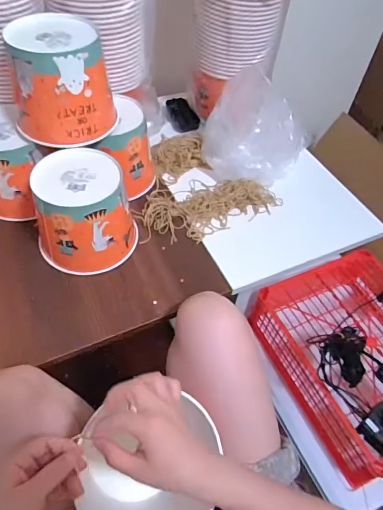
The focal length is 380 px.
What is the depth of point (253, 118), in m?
0.650
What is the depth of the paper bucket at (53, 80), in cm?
56.5
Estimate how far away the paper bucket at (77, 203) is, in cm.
59.7
